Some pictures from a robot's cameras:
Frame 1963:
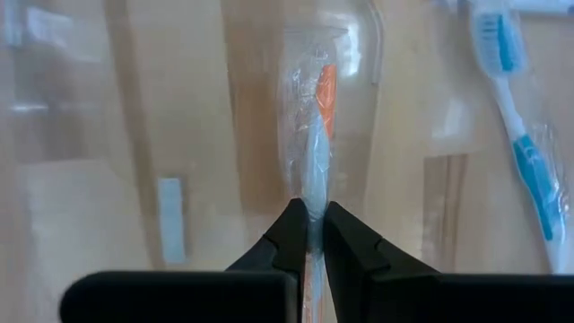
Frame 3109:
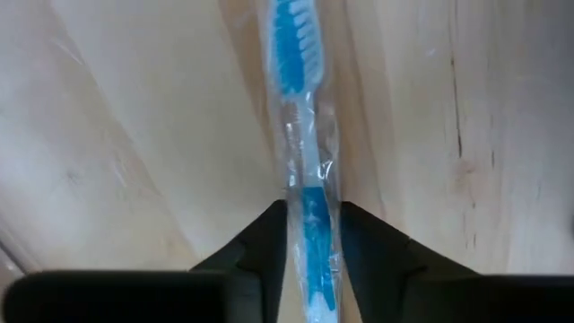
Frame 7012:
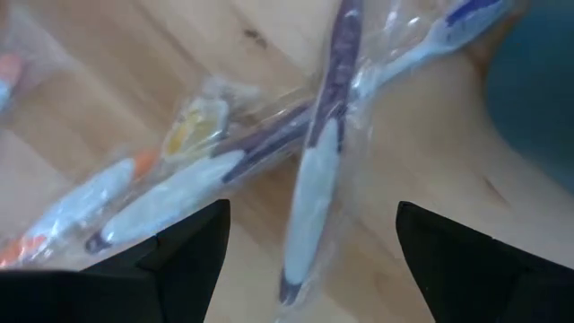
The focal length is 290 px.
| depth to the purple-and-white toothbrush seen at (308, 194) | 109 mm |
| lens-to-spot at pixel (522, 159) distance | 122 mm |
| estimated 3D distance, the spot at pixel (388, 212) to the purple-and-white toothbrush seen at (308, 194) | 42 mm |
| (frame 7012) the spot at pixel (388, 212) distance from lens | 127 mm |
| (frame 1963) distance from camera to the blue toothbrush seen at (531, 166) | 143 mm |
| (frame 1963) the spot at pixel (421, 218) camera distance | 142 mm |
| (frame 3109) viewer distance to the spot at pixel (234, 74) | 90 mm |
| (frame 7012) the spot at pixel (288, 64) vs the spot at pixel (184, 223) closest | The spot at pixel (184, 223) |
